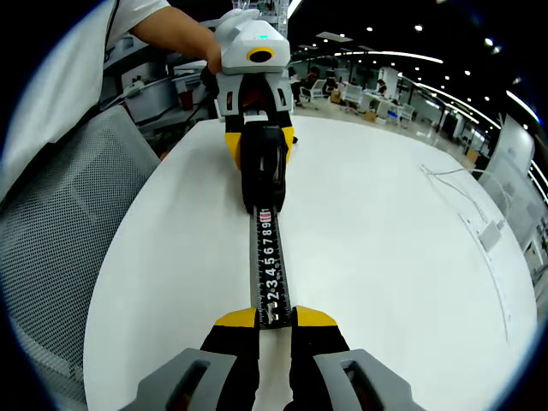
From where the camera sits, does the point at x=142, y=157 lie nearer than the point at x=406, y=119? yes
Along the viewing direction, how far away is the point at x=377, y=109? approx. 311.6 centimetres
What's the spatial distance between the point at x=253, y=223 and the point at x=224, y=65? approx. 18.7 centimetres
